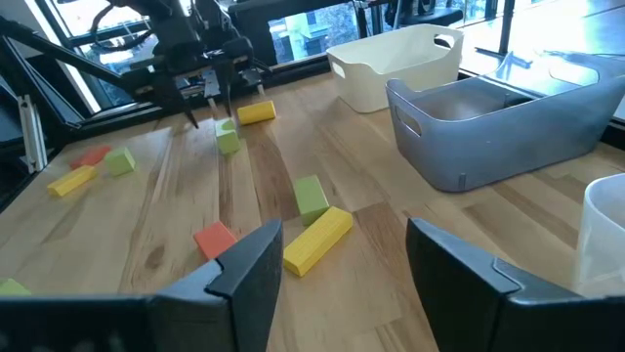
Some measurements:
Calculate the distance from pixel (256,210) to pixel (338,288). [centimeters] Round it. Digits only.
14

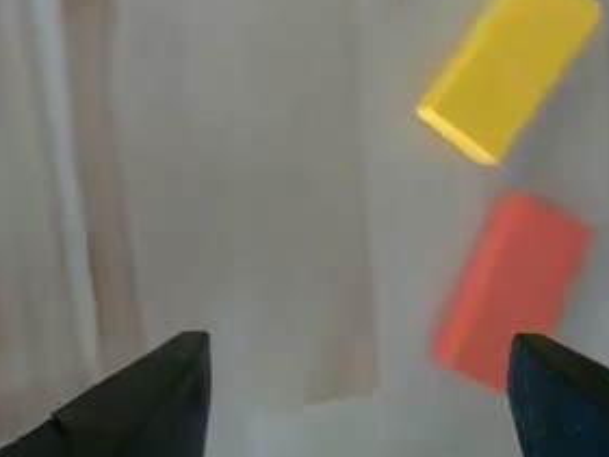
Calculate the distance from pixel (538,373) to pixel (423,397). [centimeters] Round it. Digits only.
14

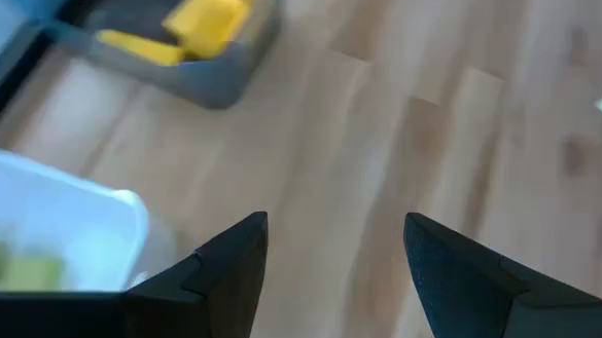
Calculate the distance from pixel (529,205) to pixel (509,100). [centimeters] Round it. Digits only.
10

